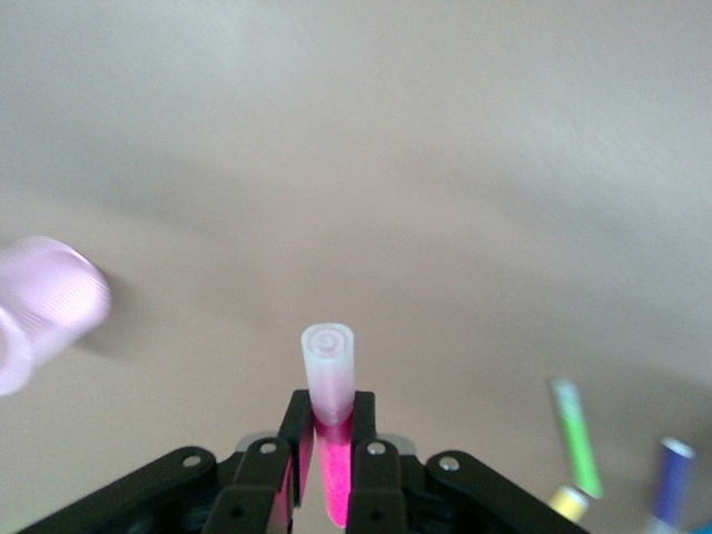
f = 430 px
What's the distance to the green pen at (x=575, y=436) from the camera position? Answer in a sentence. The distance from the camera to the green pen at (x=575, y=436) is 40.8 centimetres.
If I'm looking through this camera, how far away is the pale pink cup at (x=42, y=309)? Answer in a sentence. The range from the camera to the pale pink cup at (x=42, y=309) is 32.4 centimetres.
How far away does the spot at (x=634, y=45) sit from the point where this was shot? Answer in a sentence. From where the picture was taken, the spot at (x=634, y=45) is about 29.3 centimetres away.
The spot at (x=223, y=363) or the spot at (x=256, y=446): which one is nearer the camera? Answer in a sentence. Weighing the spot at (x=223, y=363) against the spot at (x=256, y=446) for camera distance, the nearer is the spot at (x=256, y=446).
camera to the spot at (x=486, y=513) distance pls
Answer in a sentence. The image puts the spot at (x=486, y=513) at a depth of 9.3 centimetres.
